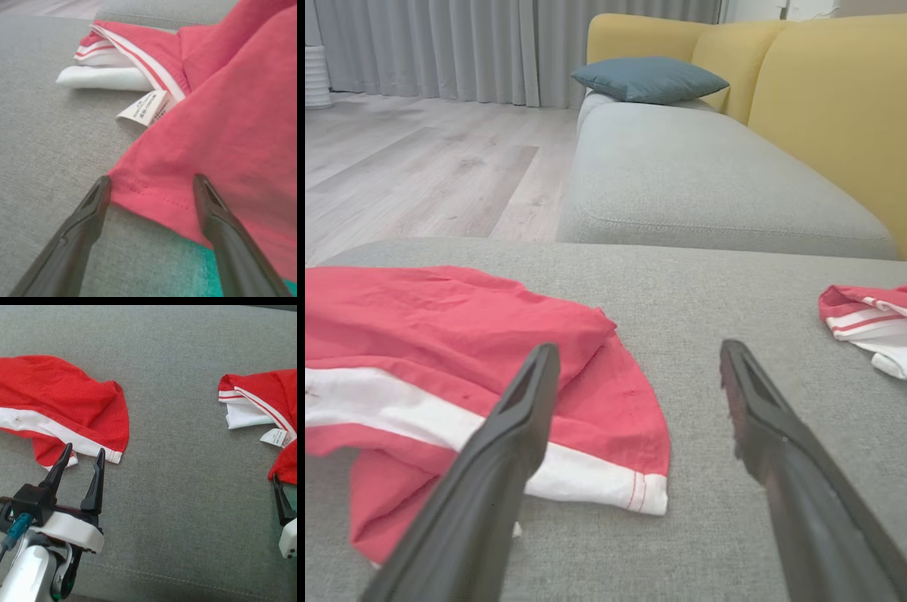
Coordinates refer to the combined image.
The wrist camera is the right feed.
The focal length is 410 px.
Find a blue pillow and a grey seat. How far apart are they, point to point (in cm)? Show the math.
Blue pillow: pixel (650, 80), depth ≈ 151.1 cm
Grey seat: pixel (687, 174), depth ≈ 71.0 cm
Offset in the image plane ≈ 64.2 cm
Depth offset = 151.1 − 71.0 = 80.1 cm
Straight-line distance = √(offset in the image plane² + depth offset²) = √(64.2² + 80.1²) = 102.7 cm
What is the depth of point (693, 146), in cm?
87.9
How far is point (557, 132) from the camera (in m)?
2.604
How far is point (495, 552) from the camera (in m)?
0.066
